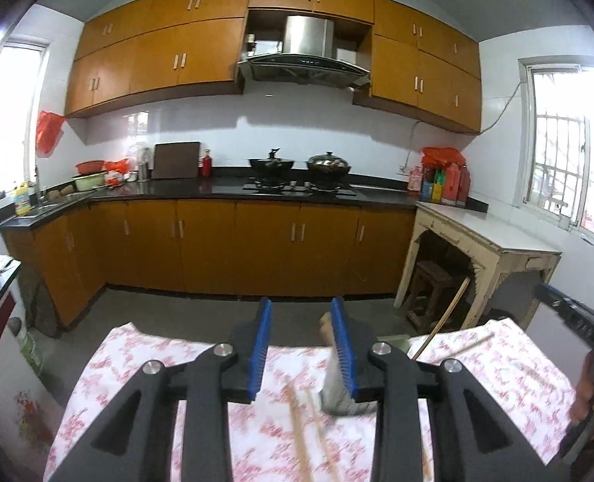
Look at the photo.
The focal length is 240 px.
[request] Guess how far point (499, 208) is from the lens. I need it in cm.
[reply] 140.1 cm
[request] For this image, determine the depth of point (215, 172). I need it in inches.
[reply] 71.3 in
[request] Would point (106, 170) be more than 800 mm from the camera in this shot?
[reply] yes
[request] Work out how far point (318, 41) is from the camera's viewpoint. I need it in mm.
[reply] 1253 mm
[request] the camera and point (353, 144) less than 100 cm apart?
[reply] no
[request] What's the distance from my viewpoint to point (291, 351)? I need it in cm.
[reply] 48.6 cm
